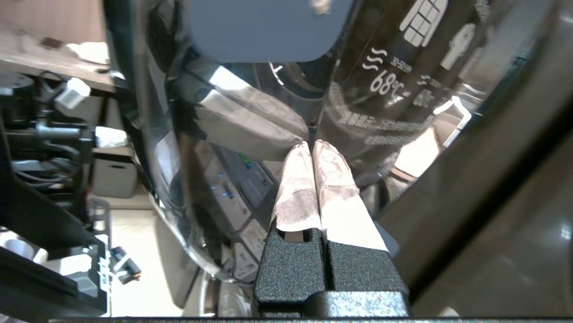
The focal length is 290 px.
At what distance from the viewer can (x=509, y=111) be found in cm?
42.7

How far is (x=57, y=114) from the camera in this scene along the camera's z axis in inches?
19.07

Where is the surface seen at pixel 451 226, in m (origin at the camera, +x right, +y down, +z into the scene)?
(0.277, 0.111, 0.488)

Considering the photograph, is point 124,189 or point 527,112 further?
point 124,189

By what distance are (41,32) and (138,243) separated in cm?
122.6

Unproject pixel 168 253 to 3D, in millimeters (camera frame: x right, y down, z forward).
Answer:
(-656, 504, 1581)

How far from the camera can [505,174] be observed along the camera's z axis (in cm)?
44.1

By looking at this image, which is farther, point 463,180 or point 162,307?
point 162,307

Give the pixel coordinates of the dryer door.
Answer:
(394, 81)

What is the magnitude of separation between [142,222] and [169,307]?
0.614 meters

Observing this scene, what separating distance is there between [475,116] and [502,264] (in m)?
0.220

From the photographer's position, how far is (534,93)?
0.410m

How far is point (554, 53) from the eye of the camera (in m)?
0.393

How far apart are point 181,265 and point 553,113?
1.477 m

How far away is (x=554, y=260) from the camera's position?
34.8 centimetres

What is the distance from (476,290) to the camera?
1.356ft

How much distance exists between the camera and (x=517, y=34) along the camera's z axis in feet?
1.341
